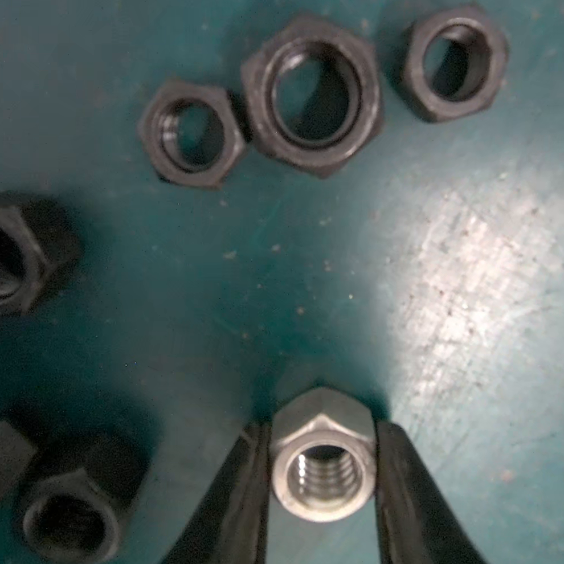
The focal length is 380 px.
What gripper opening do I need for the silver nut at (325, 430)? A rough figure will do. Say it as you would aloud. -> Two centimetres.
